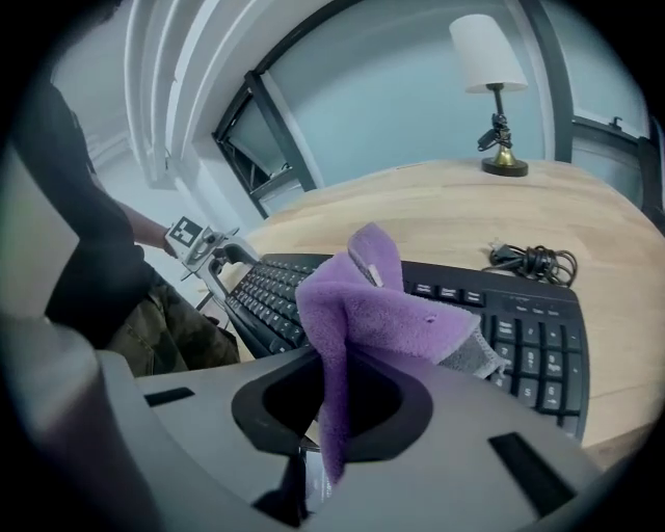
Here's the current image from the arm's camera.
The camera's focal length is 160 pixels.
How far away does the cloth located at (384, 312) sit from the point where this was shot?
Roughly 9.5 cm.

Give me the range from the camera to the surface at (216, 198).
Roughly 149.6 cm.

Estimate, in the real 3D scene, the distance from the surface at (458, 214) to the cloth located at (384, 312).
Roughly 22.2 cm.

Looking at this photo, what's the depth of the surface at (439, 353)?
Roughly 8.0 cm.

